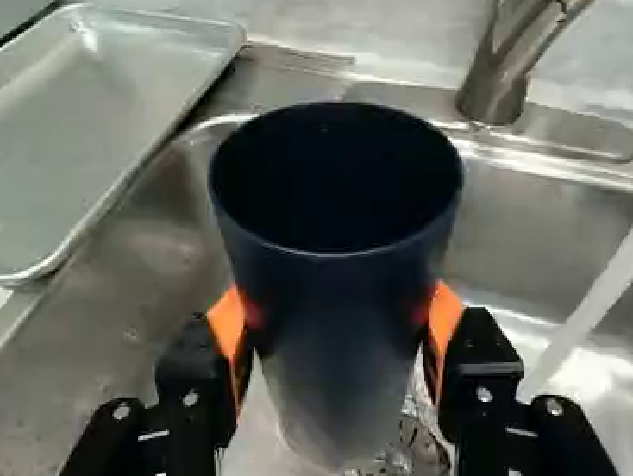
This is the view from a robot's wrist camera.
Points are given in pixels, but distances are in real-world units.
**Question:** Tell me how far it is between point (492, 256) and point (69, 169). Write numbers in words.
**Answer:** Forty centimetres.

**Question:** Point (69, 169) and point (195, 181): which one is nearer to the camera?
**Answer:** Point (69, 169).

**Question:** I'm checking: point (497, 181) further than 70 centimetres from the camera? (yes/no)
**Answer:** No.

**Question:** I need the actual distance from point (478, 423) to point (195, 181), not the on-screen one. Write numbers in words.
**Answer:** Thirty-five centimetres.

